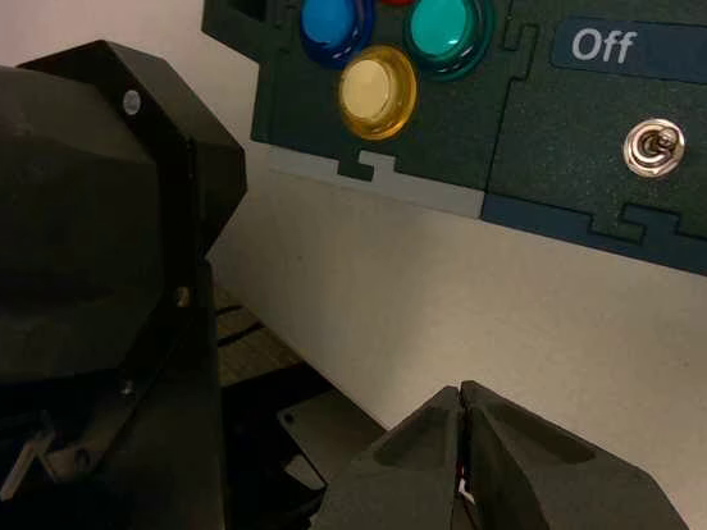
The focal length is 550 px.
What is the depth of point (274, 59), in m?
0.22
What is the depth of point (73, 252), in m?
0.20
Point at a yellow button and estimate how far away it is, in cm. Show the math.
Position in the image: (378, 86)
Opposite edges: (378, 46), (378, 138)
Size in pixels = 138 - 46 = 92 px
Physical size ≈ 3.2 cm
Depth = focal length × physical size / size in pixels = 550 × 3.2 / 92 = 19.1 cm
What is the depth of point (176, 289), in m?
0.23
